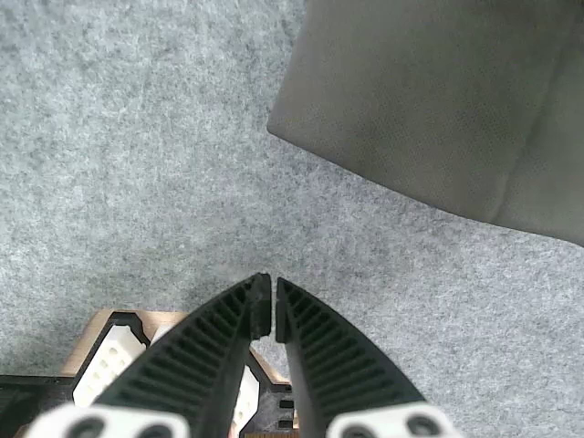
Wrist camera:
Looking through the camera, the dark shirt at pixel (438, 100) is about 198 mm away.
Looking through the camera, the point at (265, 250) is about 231 mm away.
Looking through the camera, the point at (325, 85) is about 198 mm away.
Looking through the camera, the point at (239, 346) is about 108 mm away.
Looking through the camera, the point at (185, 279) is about 236 mm away.
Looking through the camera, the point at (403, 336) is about 255 mm away.
